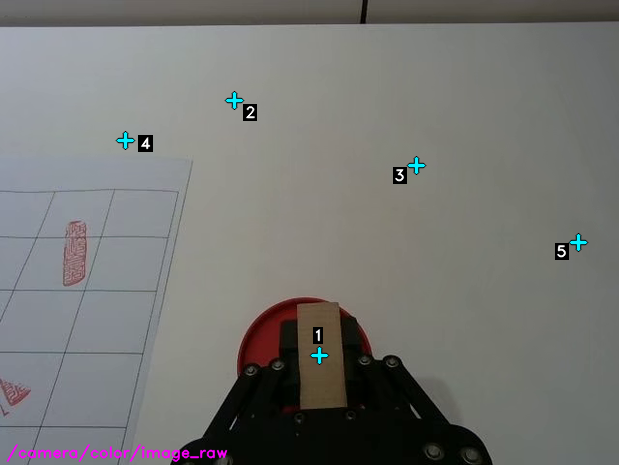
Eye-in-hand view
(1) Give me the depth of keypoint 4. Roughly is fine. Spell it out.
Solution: twenty-six centimetres
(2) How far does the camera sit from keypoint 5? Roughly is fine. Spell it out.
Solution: twenty-three centimetres
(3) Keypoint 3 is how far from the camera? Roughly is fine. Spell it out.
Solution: twenty-six centimetres
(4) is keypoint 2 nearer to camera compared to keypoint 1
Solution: no
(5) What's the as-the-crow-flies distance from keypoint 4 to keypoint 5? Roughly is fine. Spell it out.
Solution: thirty centimetres
